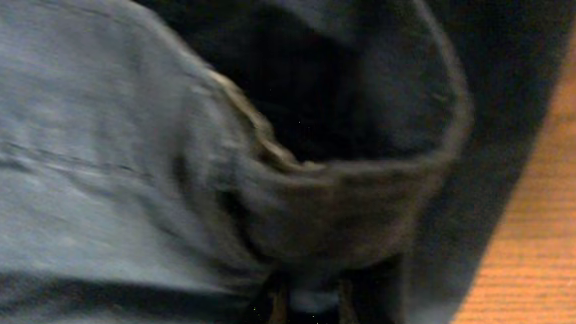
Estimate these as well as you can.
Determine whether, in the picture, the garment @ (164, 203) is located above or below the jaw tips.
above
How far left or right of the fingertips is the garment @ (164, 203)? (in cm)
left: 4.9
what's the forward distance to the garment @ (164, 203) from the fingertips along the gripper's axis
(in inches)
0.9
